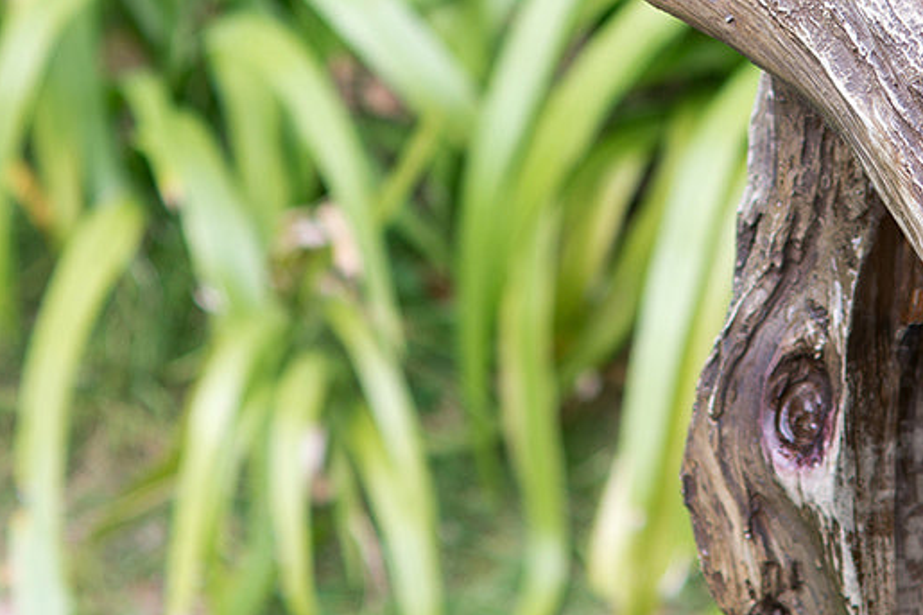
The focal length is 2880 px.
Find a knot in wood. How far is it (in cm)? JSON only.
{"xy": [800, 406], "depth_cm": 127.4}
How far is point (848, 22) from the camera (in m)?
1.096
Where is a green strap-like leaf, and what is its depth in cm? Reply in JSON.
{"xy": [51, 447], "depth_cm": 193.3}
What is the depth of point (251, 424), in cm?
197.9
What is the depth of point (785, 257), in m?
1.263
